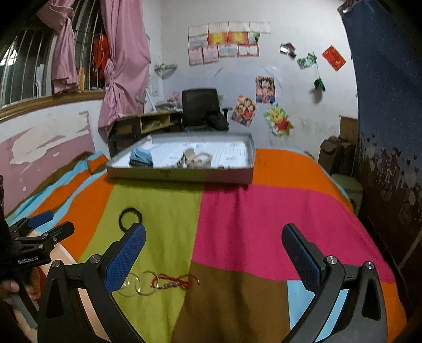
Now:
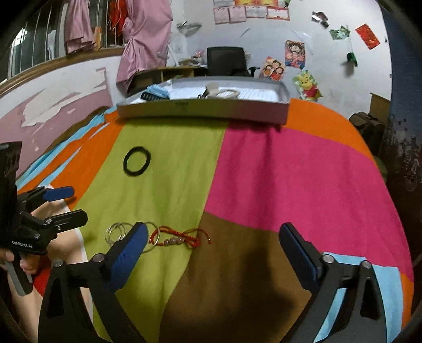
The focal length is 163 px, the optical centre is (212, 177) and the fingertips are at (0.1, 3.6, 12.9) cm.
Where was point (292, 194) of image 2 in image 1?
[258, 243]
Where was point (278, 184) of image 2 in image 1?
[247, 236]
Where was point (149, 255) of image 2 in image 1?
[153, 296]
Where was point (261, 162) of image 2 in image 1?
[232, 219]
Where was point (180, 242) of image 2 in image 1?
[176, 285]
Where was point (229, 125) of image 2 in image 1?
[205, 188]
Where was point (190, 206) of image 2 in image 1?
[180, 258]
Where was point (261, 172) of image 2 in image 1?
[233, 228]
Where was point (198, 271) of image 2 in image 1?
[193, 306]
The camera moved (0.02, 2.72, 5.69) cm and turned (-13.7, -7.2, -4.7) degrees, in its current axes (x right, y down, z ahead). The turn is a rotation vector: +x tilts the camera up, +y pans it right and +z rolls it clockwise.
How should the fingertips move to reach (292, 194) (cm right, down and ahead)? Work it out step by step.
In image 1: (258, 243)
Lens distortion: too large to triangulate
Estimated depth: about 15.4 cm
Right of the camera: about 8.3 cm
Down from the camera: about 1.7 cm
From the fingertips = (right, down, depth) - fingertips = (8.3, 1.7, 15.4) - (0.1, 3.6, 12.9) = (8.2, -1.9, 2.5) cm
If I closed now, would that point be between the fingertips? no
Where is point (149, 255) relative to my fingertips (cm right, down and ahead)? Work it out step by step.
In image 1: (153, 296)
Lens distortion: too large to triangulate
Estimated depth: about 15.8 cm
Right of the camera: about -7.1 cm
Down from the camera: about 8.8 cm
From the fingertips = (right, down, depth) - fingertips = (-7.1, 8.8, 15.8) - (0.1, 3.6, 12.9) = (-7.2, 5.2, 2.9) cm
If I closed now, would that point be between the fingertips? no
